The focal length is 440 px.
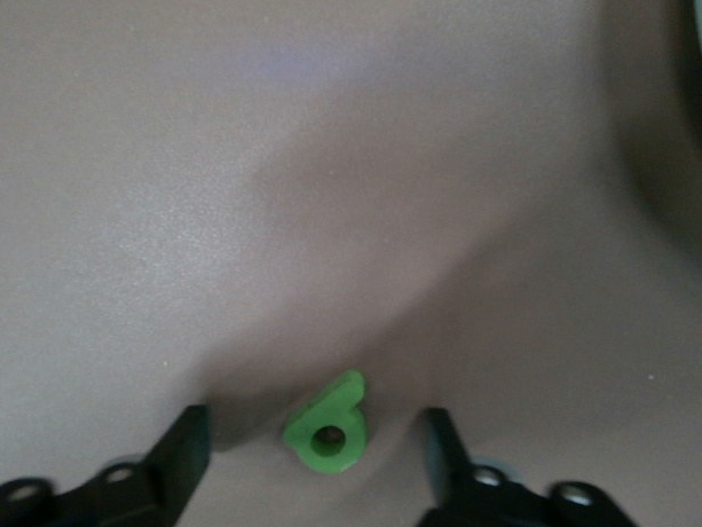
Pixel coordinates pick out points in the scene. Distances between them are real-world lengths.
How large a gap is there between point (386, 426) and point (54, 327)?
119 millimetres

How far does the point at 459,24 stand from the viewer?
0.131m

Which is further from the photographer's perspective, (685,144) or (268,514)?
(268,514)

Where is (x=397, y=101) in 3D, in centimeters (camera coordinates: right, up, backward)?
(1.4, 5.0, -13.6)

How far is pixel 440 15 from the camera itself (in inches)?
5.17

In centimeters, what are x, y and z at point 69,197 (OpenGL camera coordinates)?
(-9.2, 2.2, -14.3)

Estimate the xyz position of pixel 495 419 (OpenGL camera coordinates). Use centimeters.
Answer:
(4.9, -5.4, -15.1)

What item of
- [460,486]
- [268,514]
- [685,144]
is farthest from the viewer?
[268,514]

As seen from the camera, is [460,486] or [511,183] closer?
[460,486]

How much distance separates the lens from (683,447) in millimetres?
151

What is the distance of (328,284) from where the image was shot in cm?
14.5

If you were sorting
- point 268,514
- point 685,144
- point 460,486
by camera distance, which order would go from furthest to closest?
point 268,514 → point 685,144 → point 460,486

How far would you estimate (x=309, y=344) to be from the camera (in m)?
0.149

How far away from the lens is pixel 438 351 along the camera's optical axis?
14.8 cm

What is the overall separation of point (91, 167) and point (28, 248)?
0.117 feet

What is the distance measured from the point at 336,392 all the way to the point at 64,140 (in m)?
0.119

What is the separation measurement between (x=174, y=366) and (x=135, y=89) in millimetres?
91

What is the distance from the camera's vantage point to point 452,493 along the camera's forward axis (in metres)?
0.106

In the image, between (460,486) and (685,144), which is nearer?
(460,486)

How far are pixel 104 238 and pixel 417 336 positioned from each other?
0.108 meters

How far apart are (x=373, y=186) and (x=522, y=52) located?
60 millimetres

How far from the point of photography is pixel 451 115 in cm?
13.6

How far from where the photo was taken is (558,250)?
14.1 cm
